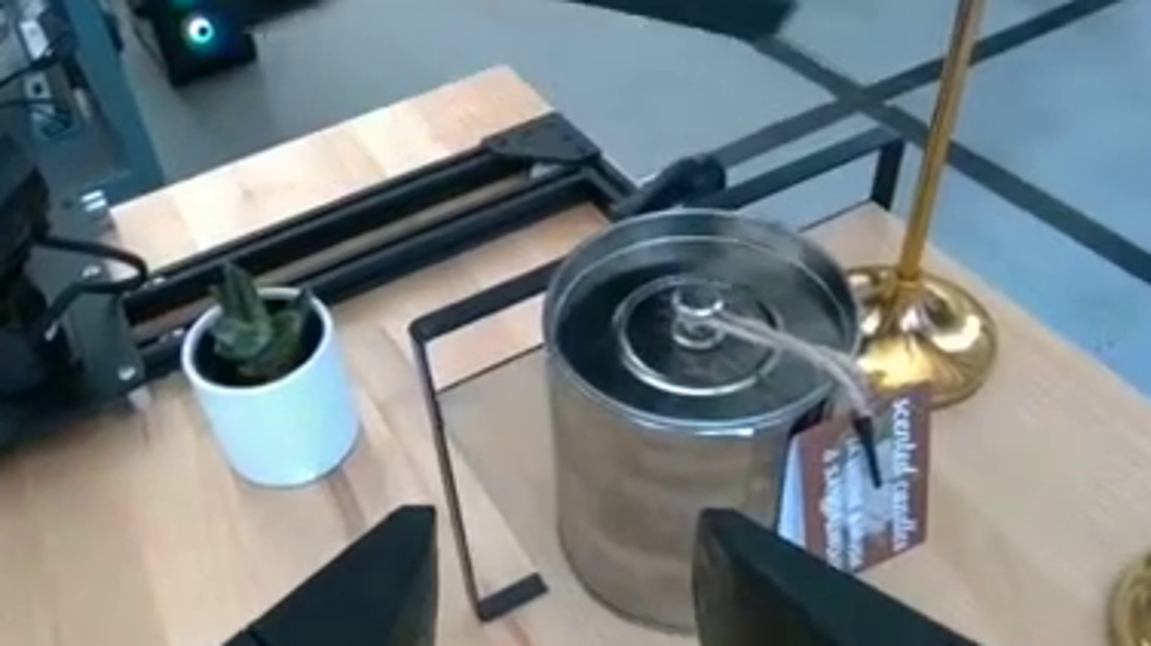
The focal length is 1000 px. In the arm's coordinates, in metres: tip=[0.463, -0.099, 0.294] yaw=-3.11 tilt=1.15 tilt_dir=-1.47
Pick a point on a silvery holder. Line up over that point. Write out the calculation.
Silvery holder: pixel (699, 454)
Going straight down, the gripper lands: below the picture
Offset right in the picture ≈ 0.027 m
Offset up in the picture ≈ 0.083 m
Picture right, in the arm's axes = (cos(yaw), sin(yaw)) = (cos(-3.11), sin(-3.11)) = (-1.000, -0.032)
Picture up, in the arm's axes = (-sin(yaw), cos(yaw)) = (0.032, -1.000)
Move = offset right × picture right + offset up × picture up = 0.027 × (-1.000, -0.032) + 0.083 × (0.032, -1.000) = (-0.024, -0.084) m
New position = tip + move = (0.463, -0.099) + (-0.024, -0.084) = (0.439, -0.183) m
Length of the move = √((-0.024)² + (-0.084)²) = 0.087 m
Lined up before the move (within 0.02 m)? 0.087 ≥ 0.02, so no
